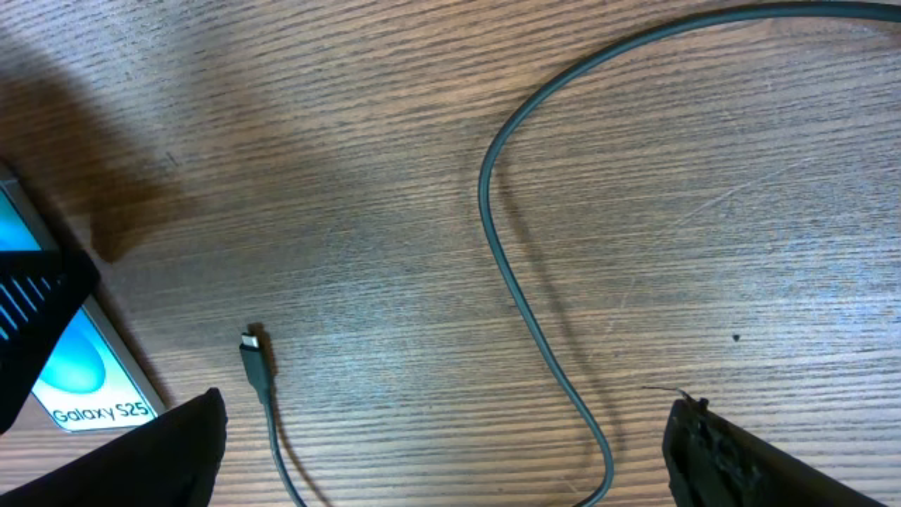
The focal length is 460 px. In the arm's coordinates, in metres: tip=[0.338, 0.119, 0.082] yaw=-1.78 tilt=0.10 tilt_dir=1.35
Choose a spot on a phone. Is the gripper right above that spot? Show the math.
Phone: pixel (95, 395)
Spot straight below the gripper: (470, 242)
Error right in the picture ≈ -0.193 m
Error up in the picture ≈ -0.094 m
Picture right, in the arm's axes = (cos(yaw), sin(yaw)) = (cos(-1.78), sin(-1.78)) = (-0.208, -0.978)
Picture up, in the arm's axes = (-sin(yaw), cos(yaw)) = (0.978, -0.208)
Move = error right × picture right + error up × picture up = -0.193 × (-0.208, -0.978) + (-0.094) × (0.978, -0.208) = (-0.052, 0.208) m
Goal = tip + move = (0.338, 0.119) + (-0.052, 0.208) = (0.286, 0.327) m
Distance to move = √((-0.052)² + 0.208²) = 0.214 m
Lined up (within 0.02 m)? 0.214 ≥ 0.02, so no
